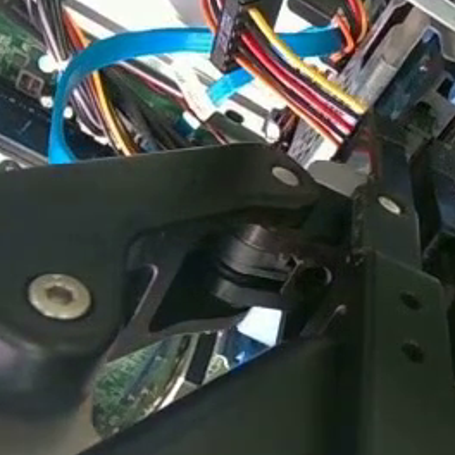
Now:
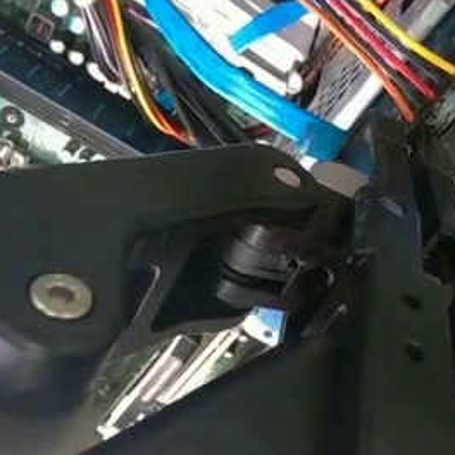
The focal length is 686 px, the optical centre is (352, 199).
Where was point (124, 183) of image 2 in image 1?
on the gripper
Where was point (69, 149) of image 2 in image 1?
hidden
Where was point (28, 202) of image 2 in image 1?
on the gripper
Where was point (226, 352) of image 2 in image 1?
hidden
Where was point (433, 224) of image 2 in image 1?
on the gripper
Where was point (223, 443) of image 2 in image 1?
on the gripper
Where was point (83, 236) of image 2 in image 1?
on the gripper
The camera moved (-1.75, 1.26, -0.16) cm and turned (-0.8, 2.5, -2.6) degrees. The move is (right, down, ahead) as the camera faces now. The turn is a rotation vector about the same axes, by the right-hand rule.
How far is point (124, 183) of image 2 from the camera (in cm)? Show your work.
Same point in image 1: it moves with the camera, so can't triangulate
Depth by eye ≈ 9.5 cm
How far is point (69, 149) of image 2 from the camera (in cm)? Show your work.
Same point in image 1: hidden, so can't triangulate
Depth by eye ≈ 33.7 cm
